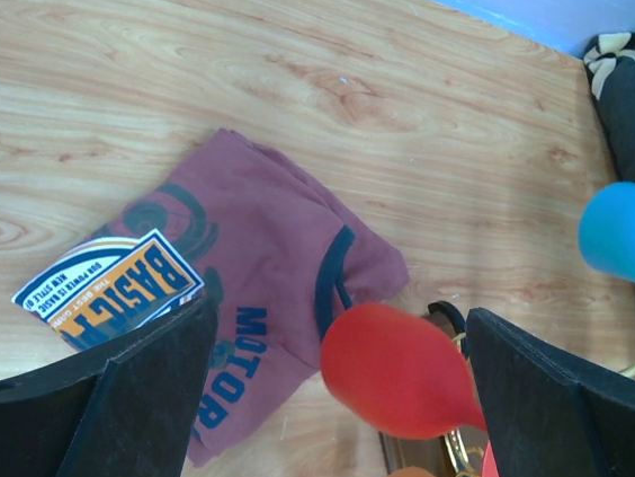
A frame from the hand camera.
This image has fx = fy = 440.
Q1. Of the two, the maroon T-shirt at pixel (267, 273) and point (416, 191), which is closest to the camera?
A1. maroon T-shirt at pixel (267, 273)

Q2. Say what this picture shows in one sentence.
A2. A gripper with two dark fingers is above a wooden surface holding a folded maroon garment with printed lettering, with a red rounded object, a blue rounded object and a few other items nearby.

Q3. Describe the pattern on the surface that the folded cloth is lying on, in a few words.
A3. Light wood grain with darker knots

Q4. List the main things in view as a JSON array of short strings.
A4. ["folded maroon garment with printed lettering", "red rounded object with a narrow end", "blue rounded object", "black and cream item", "brown and gold-coloured item", "two dark gripper fingers", "wooden surface"]

